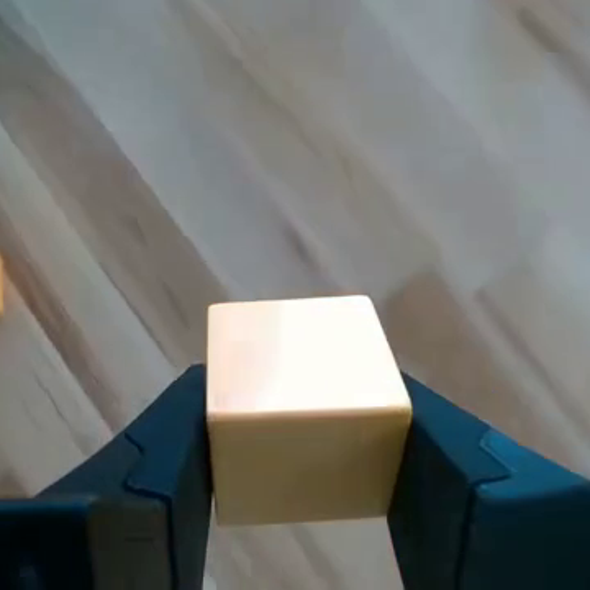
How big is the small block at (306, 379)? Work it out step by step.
Physical size: about 3.8 cm
Edges: (302, 300), (315, 519)
Size in the image = sqrt((315 - 302)^2 + (519 - 300)^2) = 219 px
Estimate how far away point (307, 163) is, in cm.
25.3
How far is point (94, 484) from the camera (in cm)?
6.1
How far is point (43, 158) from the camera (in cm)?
27.7
